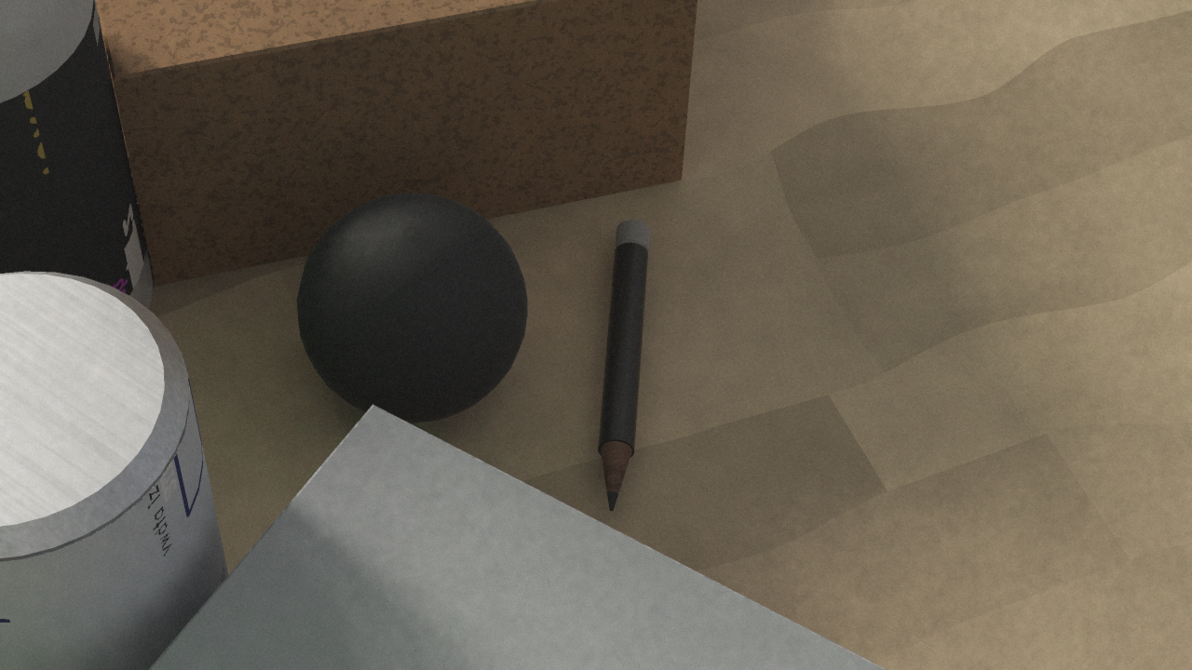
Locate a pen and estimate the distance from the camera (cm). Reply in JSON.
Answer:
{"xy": [623, 354], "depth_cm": 53.6}

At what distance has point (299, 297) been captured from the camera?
0.51 metres

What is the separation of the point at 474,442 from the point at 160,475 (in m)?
0.16

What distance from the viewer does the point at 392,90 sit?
52.6cm

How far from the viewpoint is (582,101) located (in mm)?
550

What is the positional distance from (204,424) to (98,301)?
0.14 m

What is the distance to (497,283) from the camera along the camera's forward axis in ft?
1.64

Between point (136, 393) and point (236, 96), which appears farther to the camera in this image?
point (236, 96)

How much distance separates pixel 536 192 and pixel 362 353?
0.10 m

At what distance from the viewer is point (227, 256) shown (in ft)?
1.82

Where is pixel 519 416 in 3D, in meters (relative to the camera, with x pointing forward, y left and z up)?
(0.534, 0.020, -0.021)

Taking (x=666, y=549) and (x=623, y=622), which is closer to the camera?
(x=623, y=622)

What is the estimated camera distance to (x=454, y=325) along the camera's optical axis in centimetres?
49.3

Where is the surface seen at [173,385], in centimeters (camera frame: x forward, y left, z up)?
(38.6, 7.8, -0.9)

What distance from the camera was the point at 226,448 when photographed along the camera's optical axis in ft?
1.72

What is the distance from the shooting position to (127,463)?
373 millimetres
